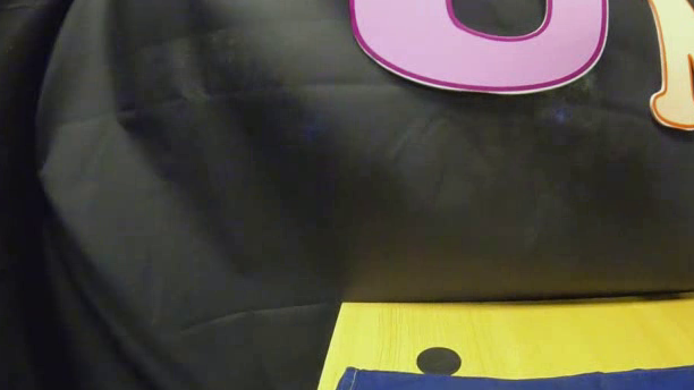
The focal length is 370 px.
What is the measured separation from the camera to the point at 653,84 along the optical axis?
1.034 feet

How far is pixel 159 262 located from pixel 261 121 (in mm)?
273

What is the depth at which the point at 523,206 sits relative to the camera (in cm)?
40.7

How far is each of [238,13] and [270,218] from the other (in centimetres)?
29.5

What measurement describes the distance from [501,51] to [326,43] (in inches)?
7.21

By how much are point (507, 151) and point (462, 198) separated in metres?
0.085

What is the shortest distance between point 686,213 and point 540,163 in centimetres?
27.8

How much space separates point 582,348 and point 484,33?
0.453m

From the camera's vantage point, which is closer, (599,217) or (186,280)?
(599,217)

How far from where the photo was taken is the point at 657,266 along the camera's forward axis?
40.5 centimetres

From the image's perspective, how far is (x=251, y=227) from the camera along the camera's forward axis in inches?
18.56

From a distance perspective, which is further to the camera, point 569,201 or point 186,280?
point 186,280

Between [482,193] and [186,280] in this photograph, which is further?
[186,280]

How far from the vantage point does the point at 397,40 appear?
0.351m

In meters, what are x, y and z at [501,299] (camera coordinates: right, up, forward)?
(0.230, -0.172, 0.481)

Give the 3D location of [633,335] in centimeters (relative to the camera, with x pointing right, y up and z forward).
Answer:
(40.6, -20.7, 36.0)

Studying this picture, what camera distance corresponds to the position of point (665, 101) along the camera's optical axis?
0.317 metres

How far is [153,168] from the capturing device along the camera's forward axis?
43.6 cm

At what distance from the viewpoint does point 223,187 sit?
0.448m

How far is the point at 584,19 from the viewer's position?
0.300m

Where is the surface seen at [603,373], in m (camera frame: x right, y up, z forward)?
(0.300, -0.226, 0.297)
